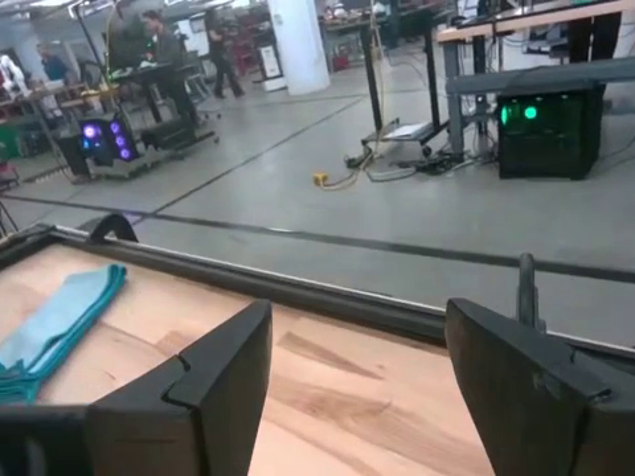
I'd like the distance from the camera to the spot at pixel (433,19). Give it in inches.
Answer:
Approx. 115.9 inches.
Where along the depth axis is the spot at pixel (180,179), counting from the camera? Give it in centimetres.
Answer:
Approx. 414.2 centimetres.
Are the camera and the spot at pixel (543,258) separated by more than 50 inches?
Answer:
Yes.
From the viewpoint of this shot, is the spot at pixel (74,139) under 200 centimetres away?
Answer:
No.
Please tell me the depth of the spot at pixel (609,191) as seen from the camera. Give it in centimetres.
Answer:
Approx. 216.6 centimetres.
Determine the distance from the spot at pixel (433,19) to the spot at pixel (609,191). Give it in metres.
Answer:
Approx. 1.638 metres.
